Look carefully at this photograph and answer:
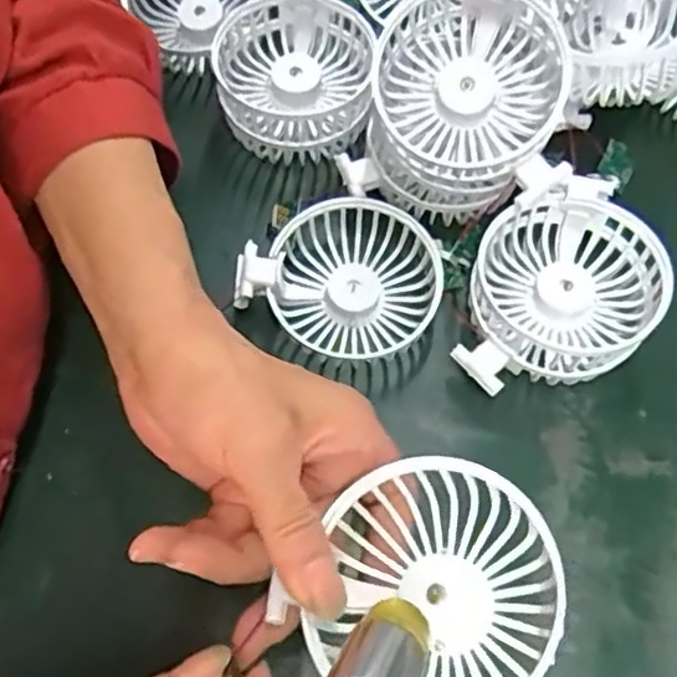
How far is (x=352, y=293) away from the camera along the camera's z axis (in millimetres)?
386

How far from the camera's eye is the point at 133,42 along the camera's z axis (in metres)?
0.349

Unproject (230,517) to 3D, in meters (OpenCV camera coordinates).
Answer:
(-0.043, 0.071, 0.293)

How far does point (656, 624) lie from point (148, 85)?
0.351 meters

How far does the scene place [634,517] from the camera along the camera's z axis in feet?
1.200

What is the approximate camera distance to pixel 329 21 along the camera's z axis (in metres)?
0.419

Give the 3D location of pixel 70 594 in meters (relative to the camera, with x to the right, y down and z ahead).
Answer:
(-0.127, 0.121, 0.351)

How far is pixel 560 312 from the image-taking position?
0.364m

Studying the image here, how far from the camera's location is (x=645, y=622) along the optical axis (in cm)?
35.0

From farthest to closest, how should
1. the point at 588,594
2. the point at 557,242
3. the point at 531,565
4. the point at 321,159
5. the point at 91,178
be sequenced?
the point at 321,159 → the point at 557,242 → the point at 588,594 → the point at 91,178 → the point at 531,565

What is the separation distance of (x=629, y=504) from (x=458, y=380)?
102 mm

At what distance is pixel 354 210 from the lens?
1.309 ft

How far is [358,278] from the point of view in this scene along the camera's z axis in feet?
1.288

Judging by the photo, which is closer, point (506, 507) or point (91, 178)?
point (506, 507)

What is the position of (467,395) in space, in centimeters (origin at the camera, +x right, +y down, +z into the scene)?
(6.7, 3.0, 38.6)

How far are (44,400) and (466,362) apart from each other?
0.216 m

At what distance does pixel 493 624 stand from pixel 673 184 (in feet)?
0.943

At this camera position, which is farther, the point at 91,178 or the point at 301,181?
the point at 301,181

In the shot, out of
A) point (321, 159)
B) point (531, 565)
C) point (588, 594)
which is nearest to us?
point (531, 565)

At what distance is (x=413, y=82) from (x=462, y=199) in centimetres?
6.5

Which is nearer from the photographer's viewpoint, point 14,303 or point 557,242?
point 14,303

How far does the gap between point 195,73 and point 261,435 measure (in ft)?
0.915

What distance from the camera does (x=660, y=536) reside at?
36.3 centimetres
